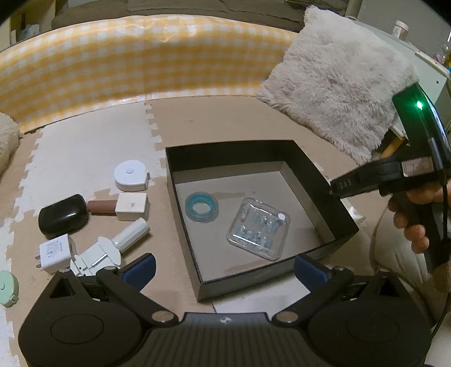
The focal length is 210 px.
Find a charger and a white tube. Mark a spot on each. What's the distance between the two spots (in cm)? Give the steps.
Charger: pixel (55, 251), depth: about 18.3 cm
White tube: pixel (130, 234), depth: about 21.8 cm
Gap across the image: about 9.6 cm
Depth gap = 21.8 - 18.3 = 3.5 cm
Distance = sqrt(gap across the image^2 + depth gap^2) = sqrt(9.6^2 + 3.5^2) = 10.2 cm
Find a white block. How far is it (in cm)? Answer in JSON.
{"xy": [132, 205], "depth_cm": 24.4}
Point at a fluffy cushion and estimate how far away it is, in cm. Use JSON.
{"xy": [338, 93], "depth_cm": 39.0}
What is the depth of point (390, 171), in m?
0.132
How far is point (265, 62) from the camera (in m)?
0.479
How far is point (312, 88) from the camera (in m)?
0.422
